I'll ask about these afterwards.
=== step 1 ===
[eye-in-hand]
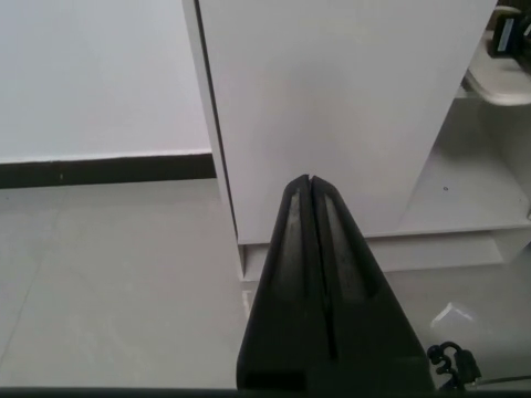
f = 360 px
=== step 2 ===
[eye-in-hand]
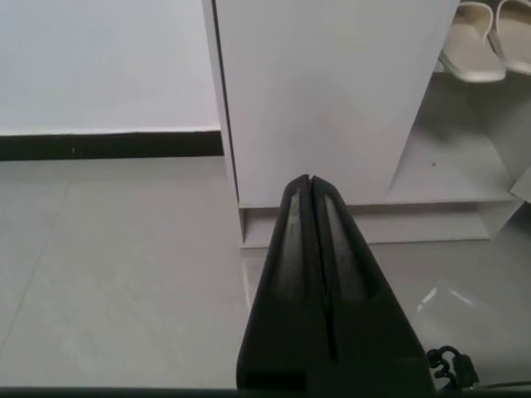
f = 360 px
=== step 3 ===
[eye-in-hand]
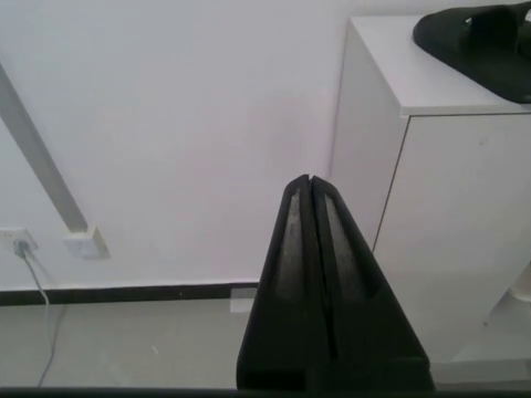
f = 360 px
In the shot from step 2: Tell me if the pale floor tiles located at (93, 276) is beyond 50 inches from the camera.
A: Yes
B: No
B: No

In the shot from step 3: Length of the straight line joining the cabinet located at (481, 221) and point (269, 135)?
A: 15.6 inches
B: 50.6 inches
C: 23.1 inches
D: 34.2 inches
A: 15.6 inches

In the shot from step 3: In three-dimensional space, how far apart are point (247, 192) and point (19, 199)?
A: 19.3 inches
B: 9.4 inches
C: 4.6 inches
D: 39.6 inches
A: 19.3 inches

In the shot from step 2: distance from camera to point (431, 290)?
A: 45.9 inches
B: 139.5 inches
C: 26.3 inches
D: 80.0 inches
C: 26.3 inches

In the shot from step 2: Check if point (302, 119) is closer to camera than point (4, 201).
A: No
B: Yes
B: Yes

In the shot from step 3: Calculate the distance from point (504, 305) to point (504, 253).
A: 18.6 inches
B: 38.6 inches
A: 18.6 inches

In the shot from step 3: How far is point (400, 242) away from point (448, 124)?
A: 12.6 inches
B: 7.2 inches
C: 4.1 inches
B: 7.2 inches

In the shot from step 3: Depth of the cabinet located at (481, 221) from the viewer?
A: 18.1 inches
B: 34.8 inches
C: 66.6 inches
A: 18.1 inches

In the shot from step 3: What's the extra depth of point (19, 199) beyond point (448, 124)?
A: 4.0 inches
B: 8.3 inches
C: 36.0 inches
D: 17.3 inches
D: 17.3 inches

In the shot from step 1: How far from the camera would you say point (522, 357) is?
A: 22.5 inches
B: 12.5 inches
A: 22.5 inches

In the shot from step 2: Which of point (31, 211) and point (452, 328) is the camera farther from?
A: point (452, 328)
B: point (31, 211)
B: point (31, 211)

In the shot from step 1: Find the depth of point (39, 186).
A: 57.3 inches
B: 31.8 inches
B: 31.8 inches

